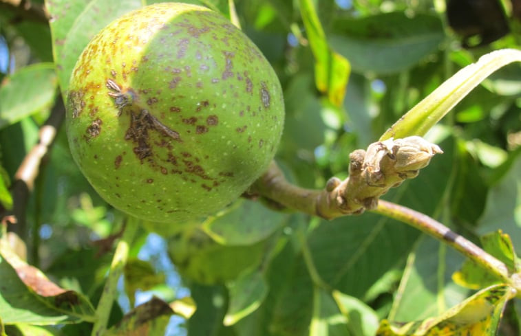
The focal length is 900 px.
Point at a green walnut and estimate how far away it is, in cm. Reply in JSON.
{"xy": [173, 112], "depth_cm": 19.5}
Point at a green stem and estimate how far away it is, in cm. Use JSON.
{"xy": [446, 237], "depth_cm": 21.5}
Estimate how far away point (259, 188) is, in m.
0.234
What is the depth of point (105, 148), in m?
0.197
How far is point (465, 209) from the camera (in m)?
0.308
